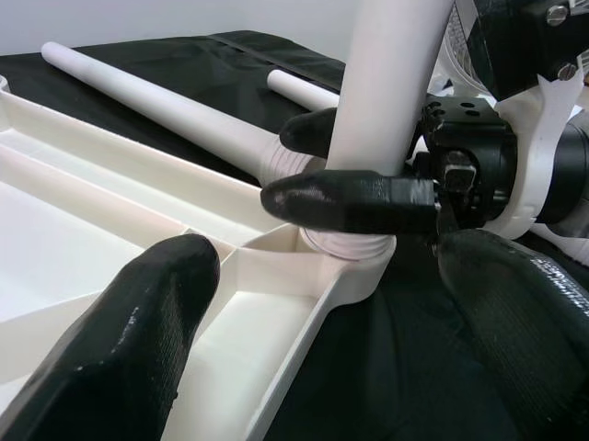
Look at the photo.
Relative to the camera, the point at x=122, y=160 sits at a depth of 25.8 cm.
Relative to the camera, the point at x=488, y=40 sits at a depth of 12.0 cm.
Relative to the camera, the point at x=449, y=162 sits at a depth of 14.2 cm.
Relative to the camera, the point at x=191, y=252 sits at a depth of 8.5 cm.
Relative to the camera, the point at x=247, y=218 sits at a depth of 23.4 cm.
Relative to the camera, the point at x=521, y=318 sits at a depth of 6.9 cm.
